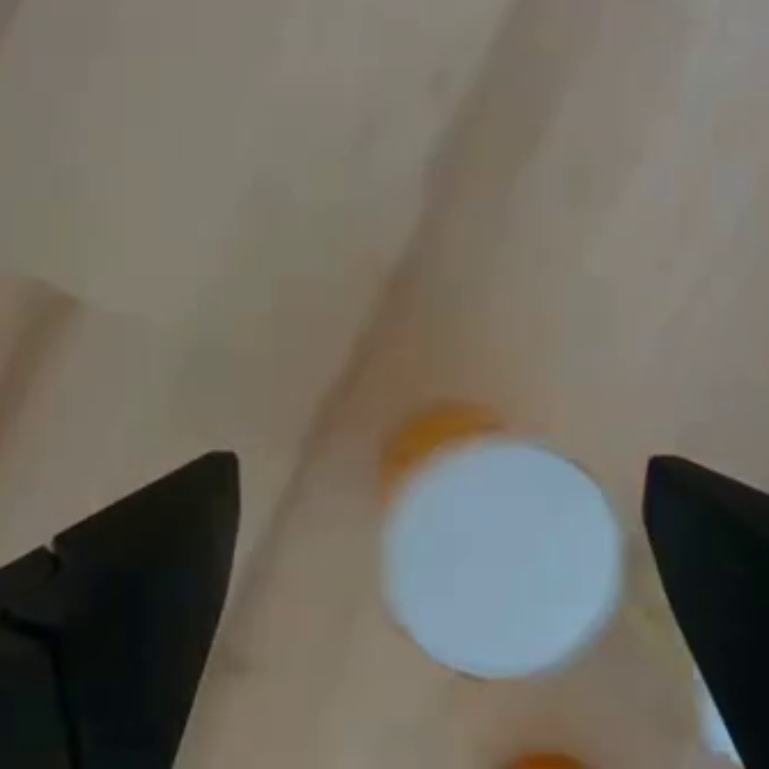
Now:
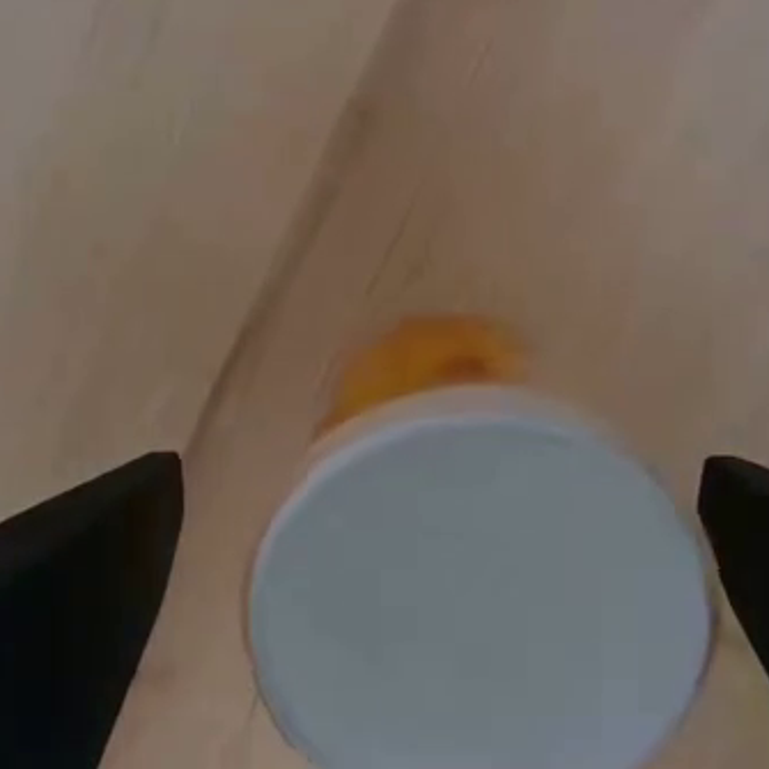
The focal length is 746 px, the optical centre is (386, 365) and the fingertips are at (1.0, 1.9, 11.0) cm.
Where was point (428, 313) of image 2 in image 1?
[442, 403]
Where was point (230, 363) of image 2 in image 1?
[314, 439]
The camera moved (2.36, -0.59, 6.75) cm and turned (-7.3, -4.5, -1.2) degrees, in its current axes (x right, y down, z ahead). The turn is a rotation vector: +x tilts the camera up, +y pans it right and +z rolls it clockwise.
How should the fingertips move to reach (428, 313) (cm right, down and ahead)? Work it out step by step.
Match in image 1: (442, 403)
Lens distortion: small
With the camera's turn undone = (442, 403) rotated by (7.3, 4.5, 1.2) degrees = (502, 309)
Disparity in x = 502 − 428 = 74 px
Pixels from centre = 502 − 386 = 116 px
Depth = (focal length × move right − pixels from centre × move ahead) ÷ disparity = (746 × 2.36 − 116 × 6.75) ÷ 74 = (1760.56 − 783) ÷ 74 = 977.56 ÷ 74 = 13.2 cm
Right of the camera = (x − centre x) × depth ÷ focal length = (428 − 386) × 13.2 ÷ 746 = 0.7 cm
Down from the camera = (y − centre y) × depth ÷ focal length = (313 − 365) × 13.2 ÷ 746 = -0.9 cm
From the fingertips = (right, down, depth) − fingertips = (0.7, -0.9, 13.2) − (1.0, 1.9, 11.0) = (-0.3, -2.8, 2.2) cm
Would closing now pinch that exact spot? no
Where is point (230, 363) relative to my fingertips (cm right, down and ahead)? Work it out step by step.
Match in image 1: (314, 439)
Lens distortion: small
With the camera's turn undone = (314, 439) rotated by (7.3, 4.5, 1.2) degrees = (373, 343)
Disparity in x = 373 − 230 = 143 px
Pixels from centre = 373 − 386 = -13 px
Depth = (focal length × move right − pixels from centre × move ahead) ÷ disparity = (746 × 2.36 − (-13) × 6.75) ÷ 143 = (1760.56 − (-87.75)) ÷ 143 = 1848.31 ÷ 143 = 12.9 cm
Right of the camera = (x − centre x) × depth ÷ focal length = (230 − 386) × 12.9 ÷ 746 = -2.7 cm
Down from the camera = (y − centre y) × depth ÷ focal length = (363 − 365) × 12.9 ÷ 746 = 0.0 cm
From the fingertips = (right, down, depth) − fingertips = (-2.7, 0.0, 12.9) − (1.0, 1.9, 11.0) = (-3.7, -1.9, 1.9) cm
Would closing now pinch that exact spot? no
